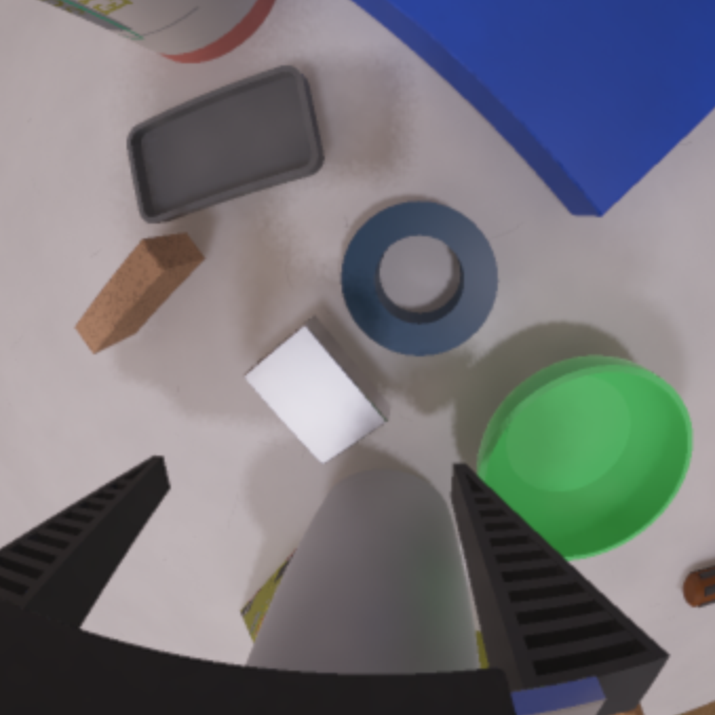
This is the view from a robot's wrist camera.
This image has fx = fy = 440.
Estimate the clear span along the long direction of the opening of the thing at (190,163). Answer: 78 millimeters
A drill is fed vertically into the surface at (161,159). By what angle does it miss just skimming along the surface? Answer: 90 degrees
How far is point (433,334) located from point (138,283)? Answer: 113 millimeters
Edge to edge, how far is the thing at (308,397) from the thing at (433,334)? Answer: 16 millimeters
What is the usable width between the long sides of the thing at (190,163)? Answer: 40 millimeters
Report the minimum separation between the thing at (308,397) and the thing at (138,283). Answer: 49 millimeters
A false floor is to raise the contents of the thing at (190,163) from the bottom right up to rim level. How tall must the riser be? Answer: 8 millimeters
